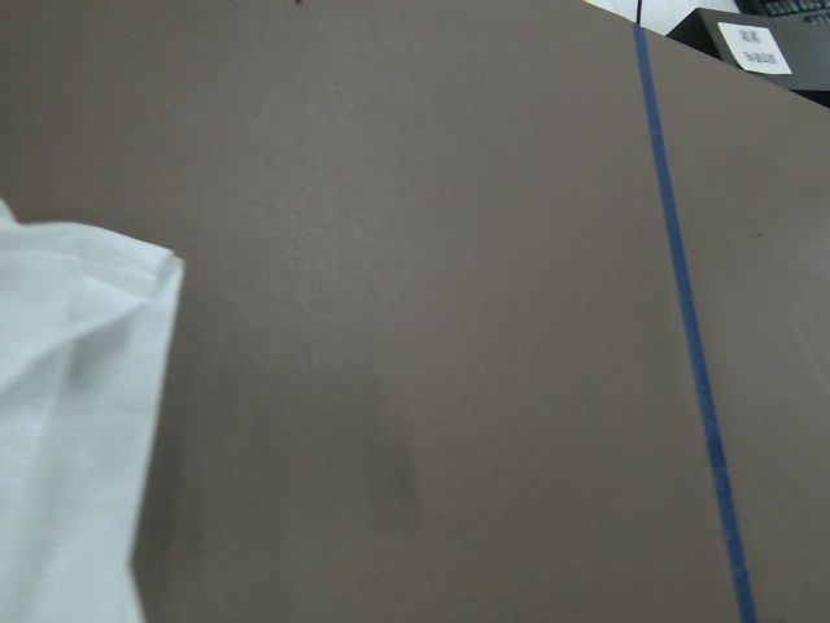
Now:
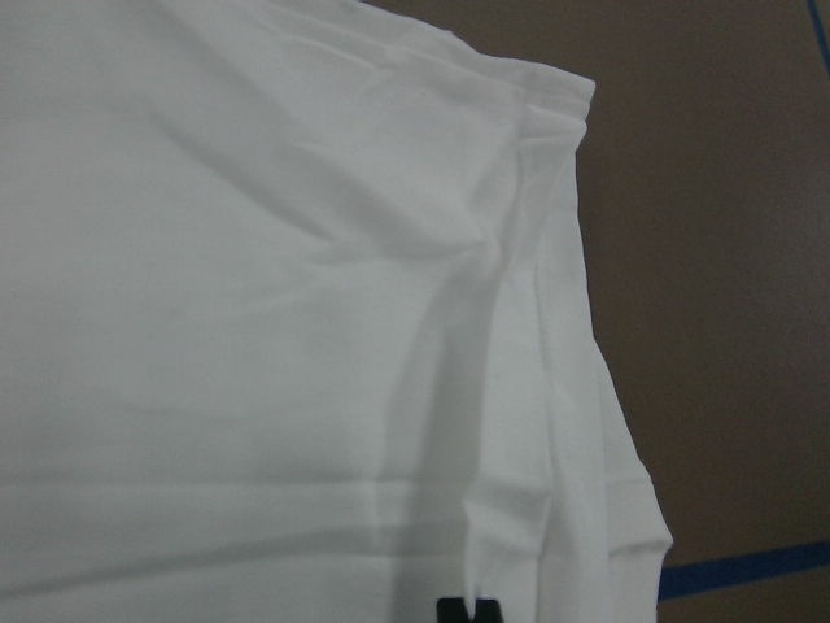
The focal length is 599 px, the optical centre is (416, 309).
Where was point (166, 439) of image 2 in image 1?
out of view
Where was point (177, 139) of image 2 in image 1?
out of view
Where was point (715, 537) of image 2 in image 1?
out of view
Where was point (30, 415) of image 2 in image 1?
out of view
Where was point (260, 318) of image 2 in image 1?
out of view
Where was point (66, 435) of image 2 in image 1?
out of view
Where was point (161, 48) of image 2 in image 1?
out of view
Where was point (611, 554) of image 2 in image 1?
out of view
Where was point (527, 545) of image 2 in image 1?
out of view
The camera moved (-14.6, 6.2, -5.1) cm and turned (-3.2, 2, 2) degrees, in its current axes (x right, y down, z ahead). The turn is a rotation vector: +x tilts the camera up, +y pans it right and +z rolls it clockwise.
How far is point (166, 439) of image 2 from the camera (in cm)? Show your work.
Match in image 1: out of view, so can't triangulate
Depth by eye: about 15.0 cm
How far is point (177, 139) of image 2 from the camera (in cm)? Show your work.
Match in image 1: out of view, so can't triangulate
Depth by eye: about 17.5 cm
